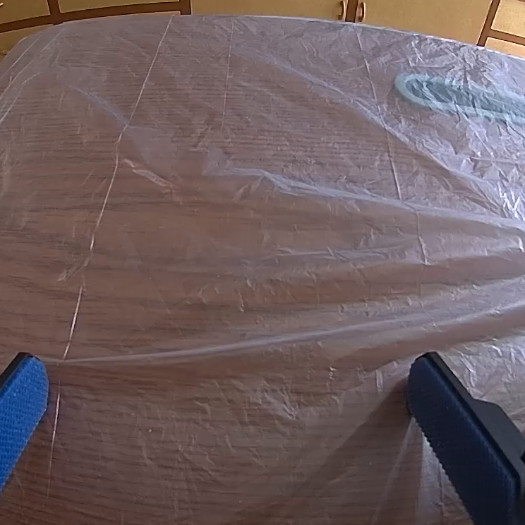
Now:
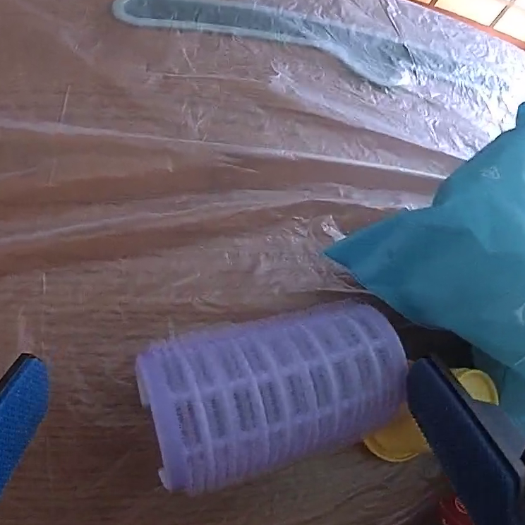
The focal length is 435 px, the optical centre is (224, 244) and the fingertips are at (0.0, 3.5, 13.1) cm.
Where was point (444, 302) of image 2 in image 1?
out of view
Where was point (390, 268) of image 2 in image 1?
out of view
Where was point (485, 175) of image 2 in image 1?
out of view
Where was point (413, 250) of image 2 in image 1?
out of view
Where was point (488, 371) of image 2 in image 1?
out of view
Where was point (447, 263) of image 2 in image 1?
out of view
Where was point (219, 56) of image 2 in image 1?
[505, 142]
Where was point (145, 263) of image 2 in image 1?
[513, 341]
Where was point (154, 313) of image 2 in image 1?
out of view
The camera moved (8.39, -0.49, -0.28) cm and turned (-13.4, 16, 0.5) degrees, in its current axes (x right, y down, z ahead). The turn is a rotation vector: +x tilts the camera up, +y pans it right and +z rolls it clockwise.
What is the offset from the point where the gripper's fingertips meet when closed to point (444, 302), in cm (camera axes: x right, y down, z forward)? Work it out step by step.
Same point in image 1: out of view, so can't triangulate
Depth: about 11.4 cm
Right of the camera: about 6.4 cm
Down from the camera: about 1.7 cm
Offset = (right, down, depth) - fingertips = (6.4, 1.7, 11.4) - (0.0, 3.5, 13.1) = (6.4, -1.8, -1.7) cm
Would closing now pinch that exact spot? no
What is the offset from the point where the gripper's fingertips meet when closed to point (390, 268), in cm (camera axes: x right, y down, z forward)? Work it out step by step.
Same point in image 1: out of view, so can't triangulate
Depth: about 12.5 cm
Right of the camera: about 5.1 cm
Down from the camera: about 0.7 cm
Offset = (right, down, depth) - fingertips = (5.1, 0.7, 12.5) - (0.0, 3.5, 13.1) = (5.1, -2.8, -0.6) cm
Would closing now pinch that exact spot? no
